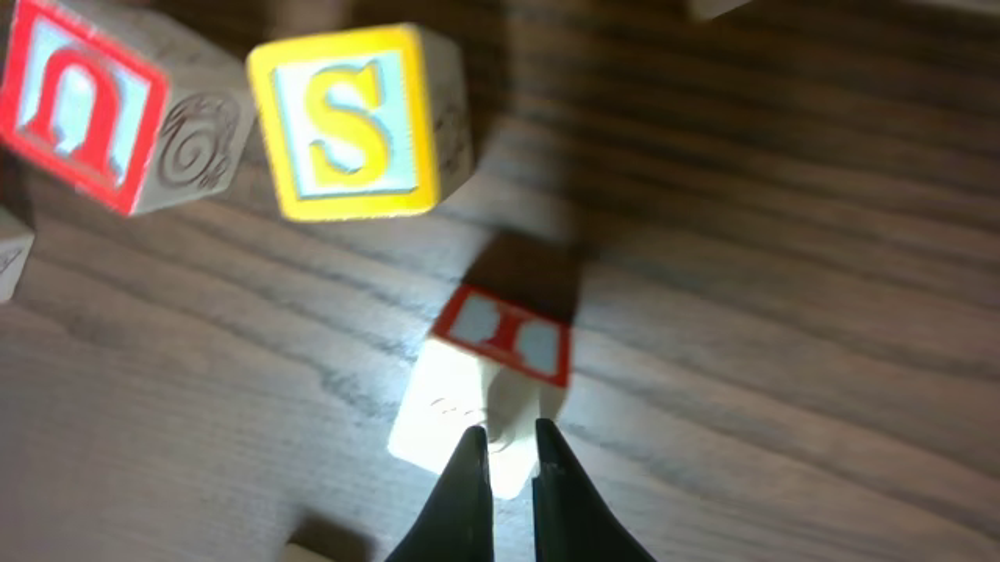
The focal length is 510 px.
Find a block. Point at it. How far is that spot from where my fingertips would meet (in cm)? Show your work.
Where the fingertips would meet: at (494, 464), depth: about 9.5 cm
Block: at (360, 91), depth: about 8.2 cm
Forward = object depth - fingertip depth = 8.2 - 9.5 = -1.3 cm
Right of the fingertips: about -2.2 cm
Down from the fingertips: about -6.5 cm
Distance = sqrt(forward^2 + right^2 + down^2) = sqrt((-1.3)^2 + (-2.2)^2 + (-6.5)^2) = 7.0 cm
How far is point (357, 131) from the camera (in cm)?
8.4
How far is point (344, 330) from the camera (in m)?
0.134
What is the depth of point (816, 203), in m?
0.105
